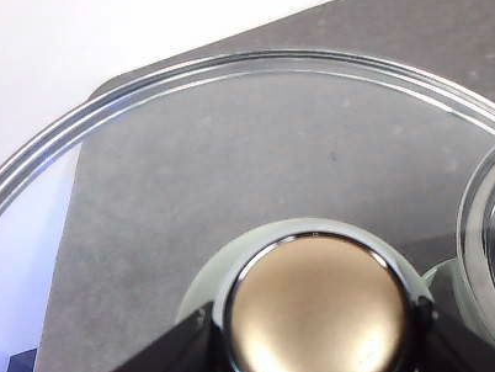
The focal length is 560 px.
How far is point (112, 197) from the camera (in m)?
0.705
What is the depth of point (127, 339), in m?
0.567
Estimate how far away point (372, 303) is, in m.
0.113
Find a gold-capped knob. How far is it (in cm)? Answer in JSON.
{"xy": [317, 325], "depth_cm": 11.1}
